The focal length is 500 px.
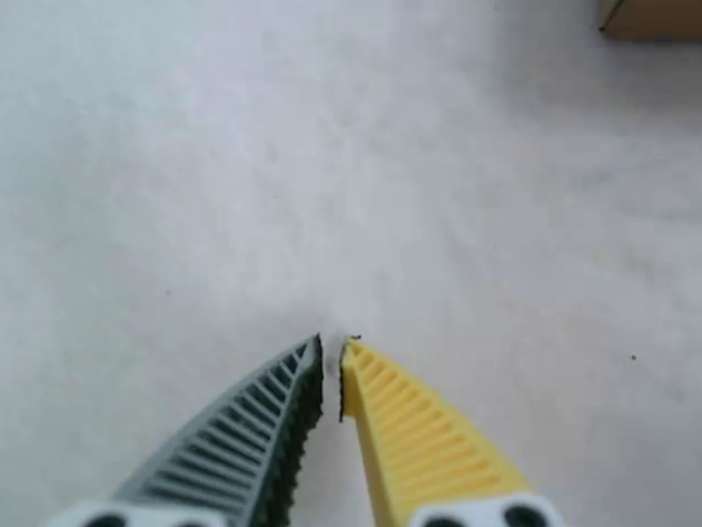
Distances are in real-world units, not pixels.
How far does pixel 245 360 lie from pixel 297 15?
128 millimetres

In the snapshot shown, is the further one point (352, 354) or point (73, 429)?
point (73, 429)

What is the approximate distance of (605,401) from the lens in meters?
0.142

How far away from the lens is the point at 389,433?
9.7cm

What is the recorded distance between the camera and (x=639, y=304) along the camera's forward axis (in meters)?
0.145

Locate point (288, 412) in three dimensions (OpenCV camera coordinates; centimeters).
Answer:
(-1.3, 3.0, 10.1)

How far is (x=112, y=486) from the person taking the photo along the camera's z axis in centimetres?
16.3

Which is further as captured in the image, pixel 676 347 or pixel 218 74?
pixel 218 74

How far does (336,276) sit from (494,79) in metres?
0.086

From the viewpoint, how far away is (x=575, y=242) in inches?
6.08

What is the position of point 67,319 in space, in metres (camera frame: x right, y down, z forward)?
(-0.101, 0.020, 0.180)

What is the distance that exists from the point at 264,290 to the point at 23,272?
0.094 m

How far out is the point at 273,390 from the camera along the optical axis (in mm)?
112

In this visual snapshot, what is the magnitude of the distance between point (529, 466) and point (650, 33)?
139 mm

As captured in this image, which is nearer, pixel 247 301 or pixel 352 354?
pixel 352 354

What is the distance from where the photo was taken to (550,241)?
0.511 ft

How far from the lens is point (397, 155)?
0.564ft

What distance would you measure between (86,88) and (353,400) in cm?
17.1

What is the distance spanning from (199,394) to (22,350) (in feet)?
0.230

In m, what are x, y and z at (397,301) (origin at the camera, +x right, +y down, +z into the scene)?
(0.015, 0.012, 0.160)

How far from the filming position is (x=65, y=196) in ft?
0.633
